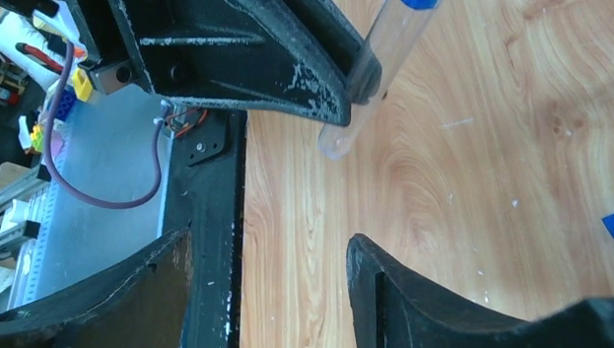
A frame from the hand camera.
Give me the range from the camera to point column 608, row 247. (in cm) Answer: 23
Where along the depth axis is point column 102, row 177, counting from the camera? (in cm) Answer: 63
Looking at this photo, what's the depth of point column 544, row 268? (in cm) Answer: 24
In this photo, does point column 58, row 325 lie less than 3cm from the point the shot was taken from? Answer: No.
